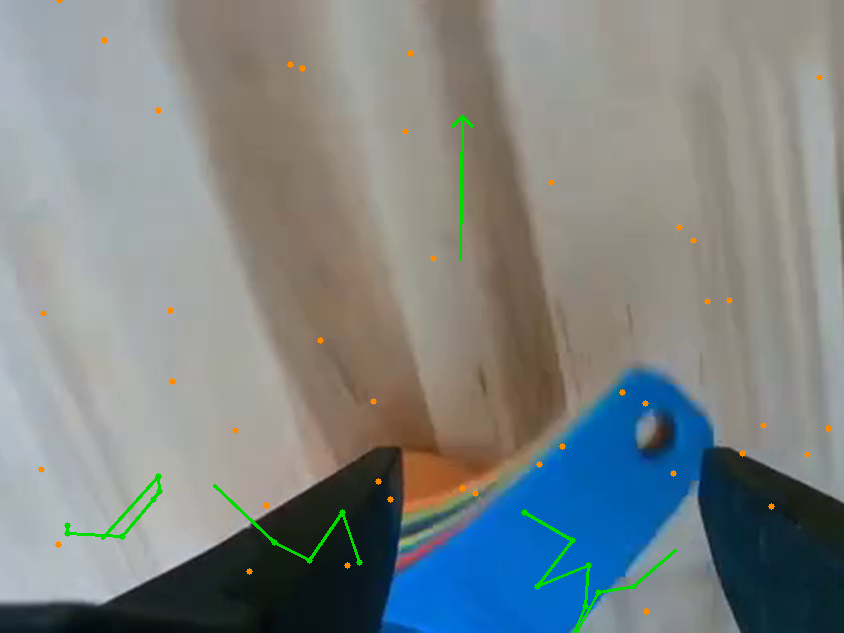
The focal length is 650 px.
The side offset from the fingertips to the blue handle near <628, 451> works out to 0.7 in to the right.
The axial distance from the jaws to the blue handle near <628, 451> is 1.2 in.
